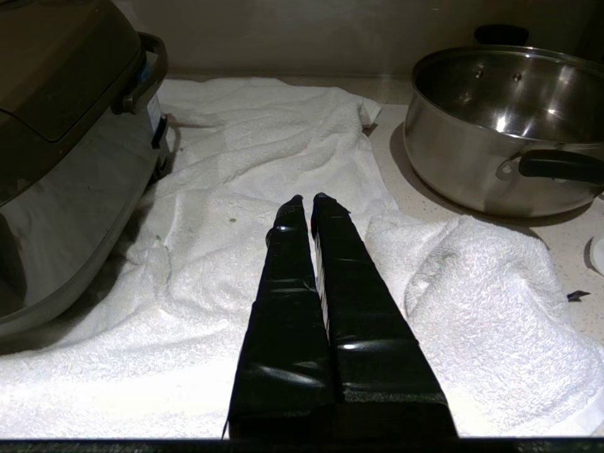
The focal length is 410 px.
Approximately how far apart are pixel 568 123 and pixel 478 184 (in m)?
0.193

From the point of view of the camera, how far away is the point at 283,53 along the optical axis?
25.84 inches

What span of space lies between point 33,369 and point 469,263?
13.91 inches

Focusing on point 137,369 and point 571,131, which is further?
point 571,131

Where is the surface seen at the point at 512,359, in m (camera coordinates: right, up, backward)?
(0.147, -0.094, -0.290)

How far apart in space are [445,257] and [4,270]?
32.2 centimetres

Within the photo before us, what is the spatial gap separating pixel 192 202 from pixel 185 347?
0.179m

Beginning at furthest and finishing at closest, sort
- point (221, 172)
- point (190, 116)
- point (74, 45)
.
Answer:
point (190, 116) > point (221, 172) > point (74, 45)

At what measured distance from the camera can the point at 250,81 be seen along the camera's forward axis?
25.36 inches

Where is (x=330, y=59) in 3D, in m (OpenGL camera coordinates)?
(0.044, 0.270, -0.655)

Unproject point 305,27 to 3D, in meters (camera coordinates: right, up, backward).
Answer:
(0.003, 0.310, -0.627)

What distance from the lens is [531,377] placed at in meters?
0.286

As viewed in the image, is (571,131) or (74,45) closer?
(74,45)

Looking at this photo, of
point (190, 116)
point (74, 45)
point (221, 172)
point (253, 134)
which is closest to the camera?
point (74, 45)

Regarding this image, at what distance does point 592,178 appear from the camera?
344 millimetres

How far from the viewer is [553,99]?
1.753 ft

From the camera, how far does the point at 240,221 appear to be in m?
0.431

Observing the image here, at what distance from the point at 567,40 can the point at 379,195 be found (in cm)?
40.5

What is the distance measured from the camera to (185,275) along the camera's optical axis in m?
0.374

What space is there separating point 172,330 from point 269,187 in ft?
0.685

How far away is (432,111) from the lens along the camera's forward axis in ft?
1.414

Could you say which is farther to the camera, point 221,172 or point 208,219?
point 221,172

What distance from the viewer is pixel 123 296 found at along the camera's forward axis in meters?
0.359
